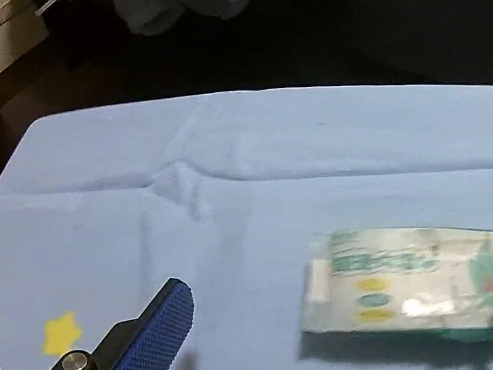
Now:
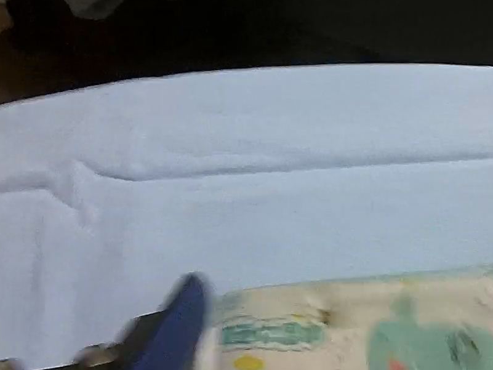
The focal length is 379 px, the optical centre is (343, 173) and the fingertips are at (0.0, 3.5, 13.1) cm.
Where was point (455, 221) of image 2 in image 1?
out of view
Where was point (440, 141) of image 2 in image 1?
out of view
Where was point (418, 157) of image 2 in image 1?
out of view
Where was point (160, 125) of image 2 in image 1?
[266, 133]
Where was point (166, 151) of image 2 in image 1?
[276, 156]
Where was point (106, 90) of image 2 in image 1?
[203, 99]
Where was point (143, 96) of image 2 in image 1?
[244, 106]
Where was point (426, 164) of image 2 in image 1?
out of view
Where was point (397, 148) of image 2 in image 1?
[477, 158]
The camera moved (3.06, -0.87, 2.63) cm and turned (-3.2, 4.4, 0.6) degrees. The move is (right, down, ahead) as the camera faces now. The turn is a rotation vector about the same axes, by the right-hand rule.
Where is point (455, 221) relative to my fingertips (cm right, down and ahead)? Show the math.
In image 1: out of view, so can't triangulate
Depth: about 13.6 cm
Right of the camera: about 4.2 cm
Down from the camera: about 1.8 cm
From the fingertips = (right, down, depth) - fingertips = (4.2, 1.8, 13.6) - (0.0, 3.5, 13.1) = (4.2, -1.7, 0.5) cm
Between the fingers? maybe
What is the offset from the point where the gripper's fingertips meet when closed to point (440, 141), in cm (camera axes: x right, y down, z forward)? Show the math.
In image 1: out of view, so can't triangulate
Depth: about 16.0 cm
Right of the camera = (x - centre x) * depth / focal length = (440 - 343) * 16.0 / 379 = 4.1 cm
Down from the camera = (y - centre y) * depth / focal length = (141 - 173) * 16.0 / 379 = -1.4 cm
From the fingertips = (right, down, depth) - fingertips = (4.1, -1.4, 16.0) - (0.0, 3.5, 13.1) = (4.1, -4.9, 2.9) cm
Between the fingers? no
